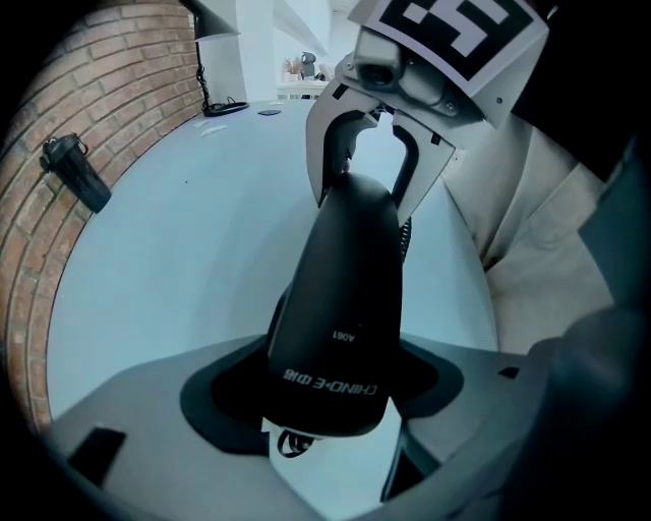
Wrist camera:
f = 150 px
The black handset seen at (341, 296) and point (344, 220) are 5.9 cm apart.
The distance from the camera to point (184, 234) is 13.1 cm.
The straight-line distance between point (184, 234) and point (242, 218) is 7.0 cm.
